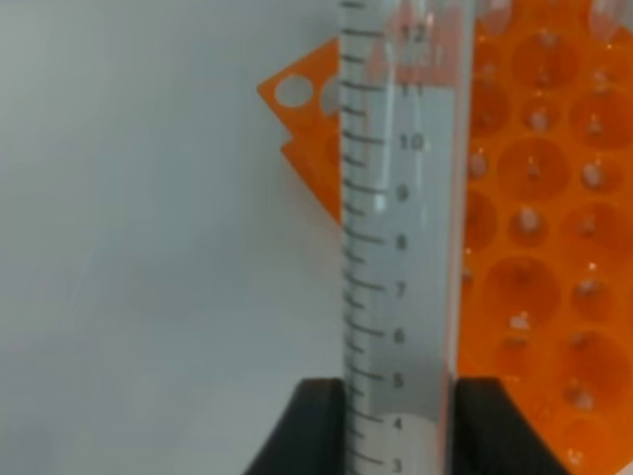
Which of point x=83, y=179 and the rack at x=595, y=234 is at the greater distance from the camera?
point x=83, y=179
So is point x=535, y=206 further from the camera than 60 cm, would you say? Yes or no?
no
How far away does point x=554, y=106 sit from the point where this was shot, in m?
0.34 m
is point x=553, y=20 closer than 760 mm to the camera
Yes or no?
yes
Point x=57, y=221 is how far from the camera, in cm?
41 cm
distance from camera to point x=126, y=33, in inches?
18 in
